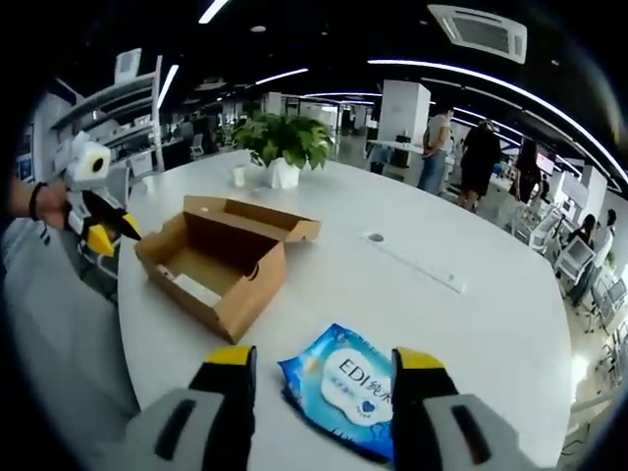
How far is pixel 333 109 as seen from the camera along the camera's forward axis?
5.322 metres

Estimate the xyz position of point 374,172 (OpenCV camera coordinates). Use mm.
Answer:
(1020, -1602, 3824)

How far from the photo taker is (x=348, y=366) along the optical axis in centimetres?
21.6

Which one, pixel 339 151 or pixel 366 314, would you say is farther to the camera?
pixel 339 151

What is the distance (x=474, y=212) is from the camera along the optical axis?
2263 millimetres

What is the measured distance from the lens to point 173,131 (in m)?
3.544

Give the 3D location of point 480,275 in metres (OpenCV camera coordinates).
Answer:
(0.403, 0.058, 0.418)

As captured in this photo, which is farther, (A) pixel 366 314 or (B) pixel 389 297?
(B) pixel 389 297

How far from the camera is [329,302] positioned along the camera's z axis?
34.1 centimetres

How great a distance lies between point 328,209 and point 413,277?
34.3 cm

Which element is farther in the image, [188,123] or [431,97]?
[431,97]

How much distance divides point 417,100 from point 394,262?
562.9 centimetres

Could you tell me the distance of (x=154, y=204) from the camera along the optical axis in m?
0.656

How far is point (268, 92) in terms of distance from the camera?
4975 millimetres

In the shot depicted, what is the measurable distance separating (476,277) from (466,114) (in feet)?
21.753

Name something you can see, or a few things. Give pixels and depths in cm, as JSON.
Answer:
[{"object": "potted plant", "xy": [285, 147], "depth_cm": 62.7}, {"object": "flat socket strip", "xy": [420, 265], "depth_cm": 43.8}]

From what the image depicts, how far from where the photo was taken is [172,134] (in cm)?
356.7
